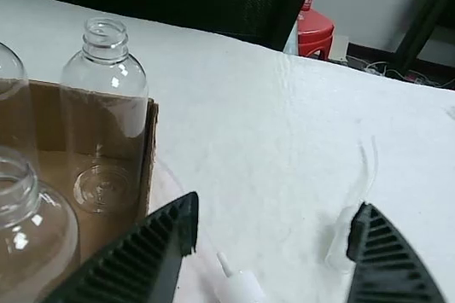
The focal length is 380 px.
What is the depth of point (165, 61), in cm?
36.4
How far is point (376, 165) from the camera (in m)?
0.317
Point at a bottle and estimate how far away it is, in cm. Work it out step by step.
Location: (105, 119)
Endpoints: (62, 116), (145, 116)
Apparent size = 145 − 62 = 83 px
Real size ≈ 3.9 cm
Distance from the camera = focal length × real size ÷ apparent size = 380 × 3.9 ÷ 83 = 17.9 cm
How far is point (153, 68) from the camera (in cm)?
35.2
